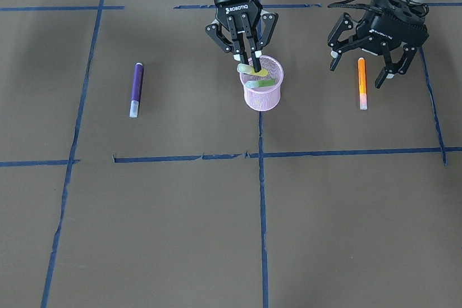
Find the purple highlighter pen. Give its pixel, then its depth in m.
(137, 82), 0.883 m
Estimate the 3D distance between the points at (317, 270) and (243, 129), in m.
0.327
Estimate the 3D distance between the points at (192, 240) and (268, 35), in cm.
42.2
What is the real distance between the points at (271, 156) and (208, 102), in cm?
19.2
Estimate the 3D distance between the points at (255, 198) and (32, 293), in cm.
43.5
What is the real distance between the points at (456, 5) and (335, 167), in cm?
55.5
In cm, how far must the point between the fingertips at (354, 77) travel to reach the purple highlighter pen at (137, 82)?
49.3
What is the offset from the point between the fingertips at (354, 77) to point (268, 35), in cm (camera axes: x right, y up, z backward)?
-15.7, 6.7, 5.4
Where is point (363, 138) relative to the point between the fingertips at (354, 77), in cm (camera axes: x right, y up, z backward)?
4.3, -12.4, -13.5
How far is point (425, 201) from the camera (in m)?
0.810
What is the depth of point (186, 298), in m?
0.719
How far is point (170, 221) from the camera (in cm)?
77.2
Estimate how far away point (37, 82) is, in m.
0.881
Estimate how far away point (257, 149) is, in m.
0.840
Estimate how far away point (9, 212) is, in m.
0.763
